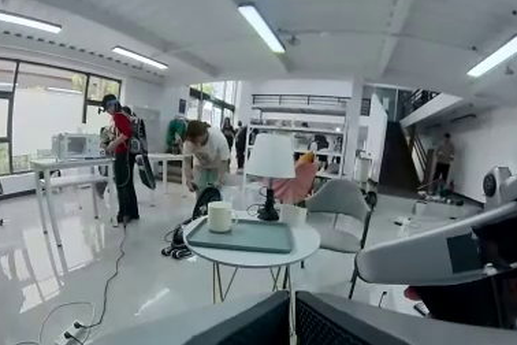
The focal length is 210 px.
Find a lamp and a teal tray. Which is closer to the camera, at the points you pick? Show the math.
Lamp: pixel (270, 160), depth ≈ 80.2 cm
Teal tray: pixel (249, 236), depth ≈ 69.5 cm
Depths: 69.5 < 80.2
Answer: teal tray
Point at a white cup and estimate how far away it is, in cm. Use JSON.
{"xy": [218, 211], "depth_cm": 66.7}
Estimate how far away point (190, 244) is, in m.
0.574
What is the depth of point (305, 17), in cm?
236.7
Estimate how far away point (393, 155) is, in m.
5.672
